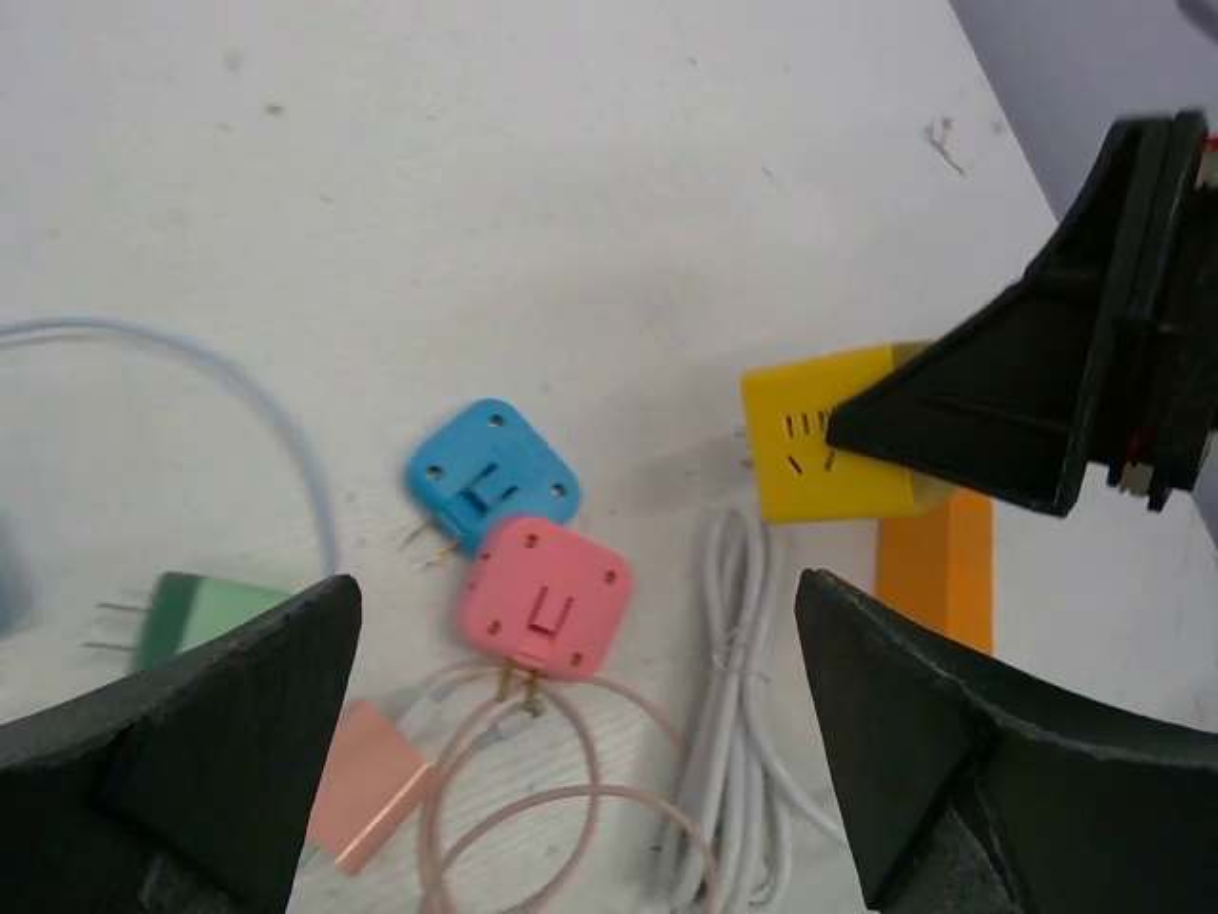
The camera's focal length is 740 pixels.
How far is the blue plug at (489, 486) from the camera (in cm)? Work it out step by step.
Physical size ≈ 5.9 cm
Endpoints: (439, 531), (544, 439)
Size in pixels = √((544 − 439)² + (531 − 439)²) = 140 px
Distance = focal length × physical size / size in pixels = 740 × 5.9 / 140 = 31.2 cm
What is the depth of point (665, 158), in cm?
41.7
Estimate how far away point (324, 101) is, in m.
0.341
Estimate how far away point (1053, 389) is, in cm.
20.0
